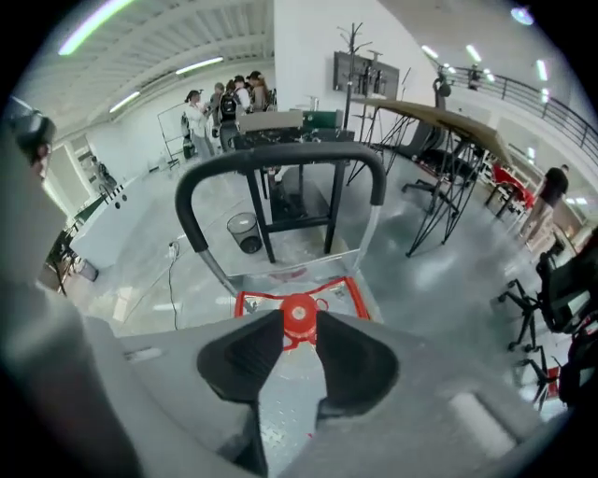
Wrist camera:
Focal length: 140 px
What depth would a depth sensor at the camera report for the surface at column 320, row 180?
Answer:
The depth is 49.3 inches.
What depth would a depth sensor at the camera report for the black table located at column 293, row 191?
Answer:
The depth is 42.4 inches.
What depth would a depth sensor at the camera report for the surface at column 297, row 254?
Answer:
The depth is 44.0 inches.
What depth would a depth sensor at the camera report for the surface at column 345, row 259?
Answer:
The depth is 18.9 inches.
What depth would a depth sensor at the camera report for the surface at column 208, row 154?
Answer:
The depth is 89.8 inches.
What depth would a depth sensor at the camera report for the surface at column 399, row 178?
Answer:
The depth is 58.0 inches.
